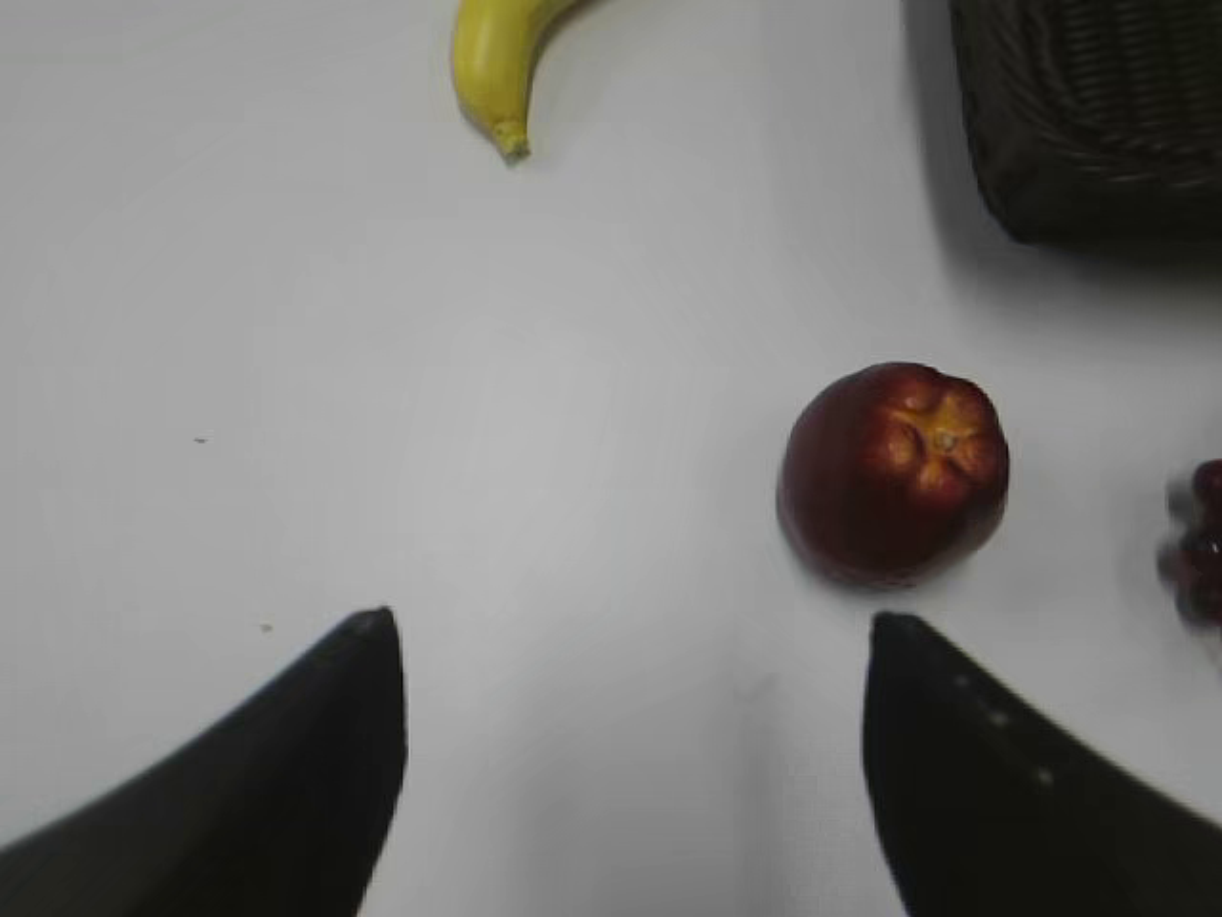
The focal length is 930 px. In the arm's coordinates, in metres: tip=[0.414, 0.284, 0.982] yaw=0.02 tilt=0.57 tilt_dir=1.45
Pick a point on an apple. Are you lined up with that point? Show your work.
Apple: pixel (892, 486)
Going straight down, the gripper lands at: (569, 648)
Error right in the image: about 0.094 m
Error up in the image: about 0.050 m
Image right, in the arm's axes = (cos(yaw), sin(yaw)) = (cos(0.02), sin(0.02)) = (1.000, 0.020)
Image up, in the arm's axes = (-sin(yaw), cos(yaw)) = (-0.020, 1.000)
Move = error right * image right + error up * image up = 0.094 * (1.000, 0.020) + 0.050 * (-0.020, 1.000) = (0.093, 0.052) m
New position = tip + move = (0.414, 0.284) + (0.093, 0.052) = (0.507, 0.336) m
Length of the move = sqrt(0.093^2 + 0.052^2) = 0.107 m
Lined up (within 0.02 m)? 0.107 >= 0.02, so no
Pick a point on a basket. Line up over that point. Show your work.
Basket: pixel (1037, 71)
Going straight down, the gripper lands at: (569, 648)
Error right in the image: about 0.138 m
Error up in the image: about 0.176 m
Image right, in the arm's axes = (cos(yaw), sin(yaw)) = (cos(0.02), sin(0.02)) = (1.000, 0.020)
Image up, in the arm's axes = (-sin(yaw), cos(yaw)) = (-0.020, 1.000)
Move = error right * image right + error up * image up = 0.138 * (1.000, 0.020) + 0.176 * (-0.020, 1.000) = (0.134, 0.179) m
New position = tip + move = (0.414, 0.284) + (0.134, 0.179) = (0.548, 0.463) m
Length of the move = sqrt(0.134^2 + 0.179^2) = 0.224 m
Lined up to begin with (within 0.02 m)? 0.224 >= 0.02, so no
